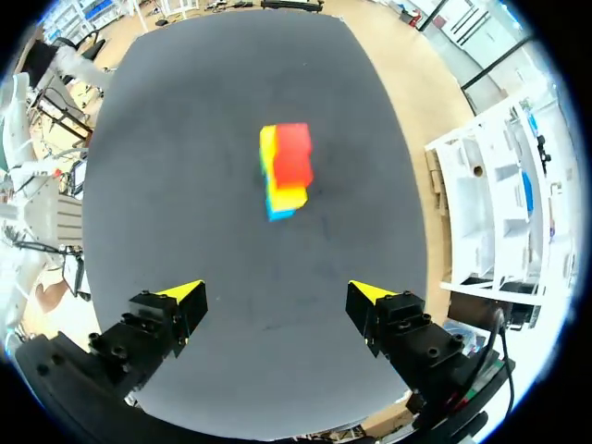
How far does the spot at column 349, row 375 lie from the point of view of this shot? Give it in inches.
about 10.3 inches
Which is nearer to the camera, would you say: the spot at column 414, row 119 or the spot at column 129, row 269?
the spot at column 129, row 269
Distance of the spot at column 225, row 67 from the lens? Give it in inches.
about 11.7 inches
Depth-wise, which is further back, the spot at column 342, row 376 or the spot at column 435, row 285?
the spot at column 435, row 285
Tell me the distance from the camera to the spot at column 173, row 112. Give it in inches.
about 10.9 inches
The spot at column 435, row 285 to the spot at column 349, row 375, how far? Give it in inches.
about 51.4 inches
